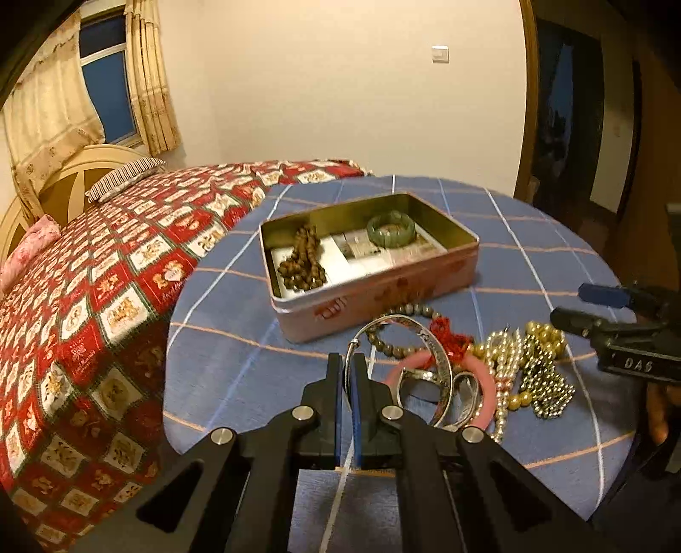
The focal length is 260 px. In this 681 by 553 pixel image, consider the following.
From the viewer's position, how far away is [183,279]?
0.330 metres

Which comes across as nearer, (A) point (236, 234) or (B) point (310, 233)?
(B) point (310, 233)

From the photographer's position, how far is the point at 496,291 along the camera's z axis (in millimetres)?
239

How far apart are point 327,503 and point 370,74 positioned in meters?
1.655

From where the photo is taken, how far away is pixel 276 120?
1573mm

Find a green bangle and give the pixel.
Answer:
(390, 230)

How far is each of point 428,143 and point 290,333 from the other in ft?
4.636

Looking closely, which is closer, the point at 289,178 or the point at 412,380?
the point at 412,380

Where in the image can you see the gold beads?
[545,366]

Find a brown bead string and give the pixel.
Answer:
[302,264]

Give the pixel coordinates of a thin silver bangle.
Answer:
(426, 340)

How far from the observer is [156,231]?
1.360ft

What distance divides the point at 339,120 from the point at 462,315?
5.214 feet

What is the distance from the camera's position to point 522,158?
0.959 m

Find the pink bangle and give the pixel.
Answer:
[490, 387]

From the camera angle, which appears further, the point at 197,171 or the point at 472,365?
the point at 197,171

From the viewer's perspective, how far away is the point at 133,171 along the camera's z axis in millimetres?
1222

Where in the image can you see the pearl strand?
[502,370]

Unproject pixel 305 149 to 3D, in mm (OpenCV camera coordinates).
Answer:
(-268, -1012, 1639)

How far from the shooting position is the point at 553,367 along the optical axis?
0.153m

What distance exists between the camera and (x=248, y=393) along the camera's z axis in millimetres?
170

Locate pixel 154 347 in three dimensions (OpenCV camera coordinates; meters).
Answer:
(-0.274, 0.079, 0.302)

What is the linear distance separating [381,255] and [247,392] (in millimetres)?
206
